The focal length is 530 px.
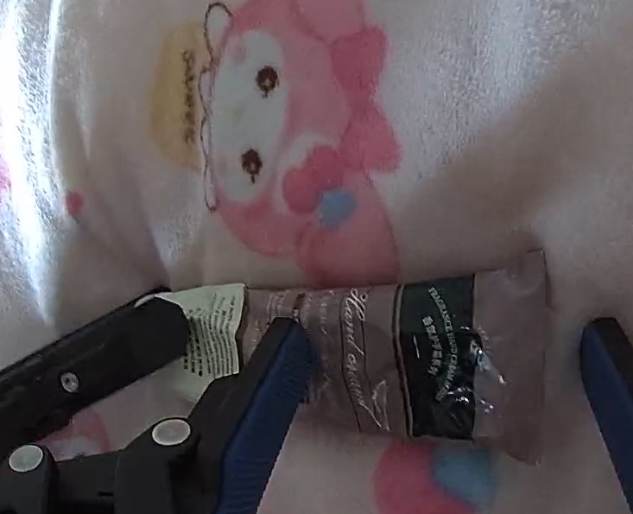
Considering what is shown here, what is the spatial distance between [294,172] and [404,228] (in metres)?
0.033

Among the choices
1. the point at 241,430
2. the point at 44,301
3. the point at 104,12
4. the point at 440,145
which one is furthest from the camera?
the point at 44,301

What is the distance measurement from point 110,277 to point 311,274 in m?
0.090

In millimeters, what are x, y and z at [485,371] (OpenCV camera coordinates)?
(33, 23, 101)

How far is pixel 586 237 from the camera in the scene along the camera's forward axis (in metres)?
0.092

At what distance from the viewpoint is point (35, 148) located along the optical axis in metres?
0.207

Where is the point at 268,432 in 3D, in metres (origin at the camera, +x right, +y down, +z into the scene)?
(-0.010, 0.033, 0.096)

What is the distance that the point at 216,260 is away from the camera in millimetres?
150

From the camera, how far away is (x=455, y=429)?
0.349 feet

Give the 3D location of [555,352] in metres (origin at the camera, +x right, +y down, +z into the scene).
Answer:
(0.047, 0.020, 0.098)

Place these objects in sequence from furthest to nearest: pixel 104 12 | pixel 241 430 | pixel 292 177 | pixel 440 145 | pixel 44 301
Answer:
pixel 44 301 → pixel 104 12 → pixel 292 177 → pixel 440 145 → pixel 241 430

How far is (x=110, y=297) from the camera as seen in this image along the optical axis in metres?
0.184

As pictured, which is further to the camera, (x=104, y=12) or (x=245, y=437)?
(x=104, y=12)

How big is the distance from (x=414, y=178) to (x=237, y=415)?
61 millimetres

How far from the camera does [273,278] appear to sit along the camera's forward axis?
0.453 ft

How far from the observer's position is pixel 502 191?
10.1 cm

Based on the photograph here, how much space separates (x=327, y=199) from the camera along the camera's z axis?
0.412ft

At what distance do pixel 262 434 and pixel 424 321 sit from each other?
0.040 m

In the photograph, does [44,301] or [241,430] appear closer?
[241,430]

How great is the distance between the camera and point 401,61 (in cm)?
11.2

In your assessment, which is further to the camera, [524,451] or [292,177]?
[292,177]

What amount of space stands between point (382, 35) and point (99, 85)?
0.116m
